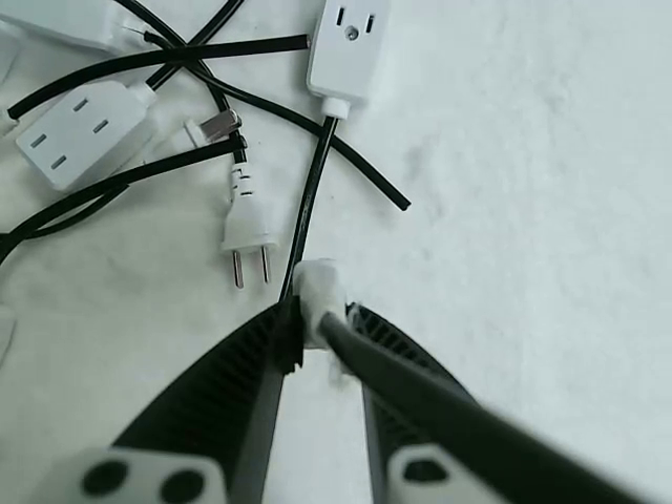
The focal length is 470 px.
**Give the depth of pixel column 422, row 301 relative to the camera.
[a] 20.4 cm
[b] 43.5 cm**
a

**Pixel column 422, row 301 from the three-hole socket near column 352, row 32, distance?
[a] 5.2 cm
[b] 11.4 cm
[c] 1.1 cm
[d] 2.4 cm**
b

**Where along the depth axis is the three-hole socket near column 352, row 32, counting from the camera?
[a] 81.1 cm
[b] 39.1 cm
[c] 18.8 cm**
c

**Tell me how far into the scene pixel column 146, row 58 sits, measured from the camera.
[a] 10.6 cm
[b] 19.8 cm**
b

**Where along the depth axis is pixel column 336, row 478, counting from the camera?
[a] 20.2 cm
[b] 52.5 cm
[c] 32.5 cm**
a

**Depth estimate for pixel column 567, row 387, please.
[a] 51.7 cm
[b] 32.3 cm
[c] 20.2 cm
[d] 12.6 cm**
c

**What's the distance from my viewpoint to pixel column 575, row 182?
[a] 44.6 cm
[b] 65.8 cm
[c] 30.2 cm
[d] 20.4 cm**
d

